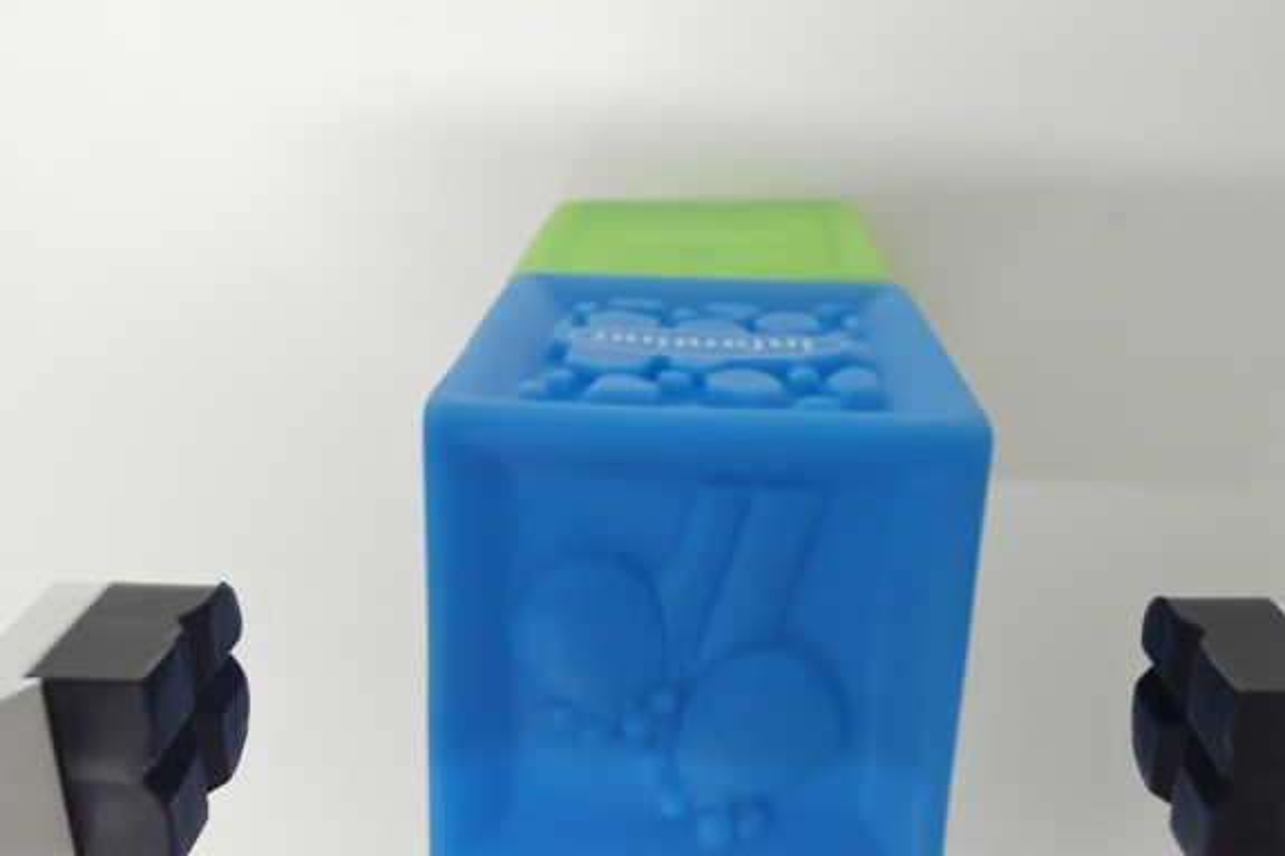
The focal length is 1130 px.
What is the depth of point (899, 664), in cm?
11.4
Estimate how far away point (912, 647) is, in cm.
11.4
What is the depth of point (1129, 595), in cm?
23.2
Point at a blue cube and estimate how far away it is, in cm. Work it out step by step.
Location: (709, 486)
Opposite edges: (430, 565), (975, 565)
Apparent span = 975 − 430 = 545 px
True span ≈ 5.3 cm
Depth = focal length × true span / apparent span = 1130 × 5.3 / 545 = 11.0 cm
